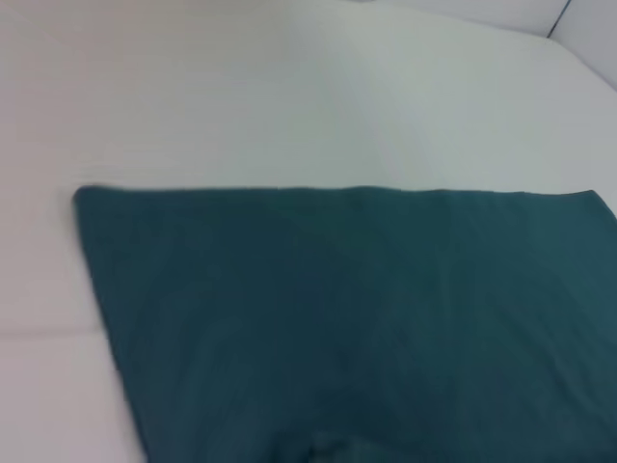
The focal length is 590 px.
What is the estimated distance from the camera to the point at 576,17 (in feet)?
3.310

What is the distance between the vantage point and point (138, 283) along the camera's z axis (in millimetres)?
347

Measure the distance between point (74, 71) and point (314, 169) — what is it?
212 millimetres

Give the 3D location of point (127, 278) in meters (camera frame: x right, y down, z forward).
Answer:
(-0.102, 0.026, 0.347)

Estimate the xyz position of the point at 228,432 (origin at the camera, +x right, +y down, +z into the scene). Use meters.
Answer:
(-0.037, 0.100, 0.297)

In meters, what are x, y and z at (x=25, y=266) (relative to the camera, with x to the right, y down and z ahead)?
(-0.154, 0.018, 0.330)

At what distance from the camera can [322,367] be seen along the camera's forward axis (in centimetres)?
34.8

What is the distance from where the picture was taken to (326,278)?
404 millimetres

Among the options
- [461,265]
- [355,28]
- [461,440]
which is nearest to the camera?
[461,440]

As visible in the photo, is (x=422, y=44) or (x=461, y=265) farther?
(x=422, y=44)

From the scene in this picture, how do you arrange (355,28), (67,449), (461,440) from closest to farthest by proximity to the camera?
(67,449) → (461,440) → (355,28)

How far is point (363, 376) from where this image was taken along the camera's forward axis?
353mm

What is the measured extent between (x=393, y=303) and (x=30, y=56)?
351mm

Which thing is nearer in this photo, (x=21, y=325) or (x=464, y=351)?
(x=21, y=325)

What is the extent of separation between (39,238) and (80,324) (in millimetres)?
67

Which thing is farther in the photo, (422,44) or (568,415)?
(422,44)

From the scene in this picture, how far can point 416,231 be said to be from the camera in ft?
1.580

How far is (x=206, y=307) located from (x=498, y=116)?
50.8 cm

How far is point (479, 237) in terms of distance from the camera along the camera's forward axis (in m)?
0.507

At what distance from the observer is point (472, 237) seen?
0.504m

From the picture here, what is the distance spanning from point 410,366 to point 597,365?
16.2 centimetres

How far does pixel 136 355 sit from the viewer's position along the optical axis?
312 millimetres

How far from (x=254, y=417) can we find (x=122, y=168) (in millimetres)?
207
